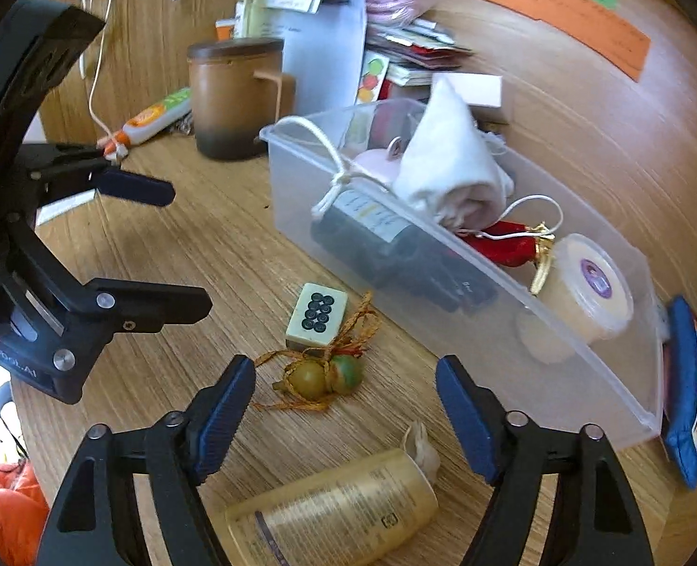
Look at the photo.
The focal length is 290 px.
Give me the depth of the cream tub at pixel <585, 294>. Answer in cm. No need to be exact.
I'd estimate 11cm.
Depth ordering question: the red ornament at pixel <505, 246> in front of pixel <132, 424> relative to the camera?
No
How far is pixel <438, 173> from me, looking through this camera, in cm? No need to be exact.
14cm, roughly.
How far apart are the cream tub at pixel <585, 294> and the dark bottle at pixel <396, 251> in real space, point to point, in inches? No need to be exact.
I get 4in.
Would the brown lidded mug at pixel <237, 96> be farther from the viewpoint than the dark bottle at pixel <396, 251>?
Yes
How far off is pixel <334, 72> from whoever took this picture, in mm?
Pixel <334, 72> sits about 235mm away.
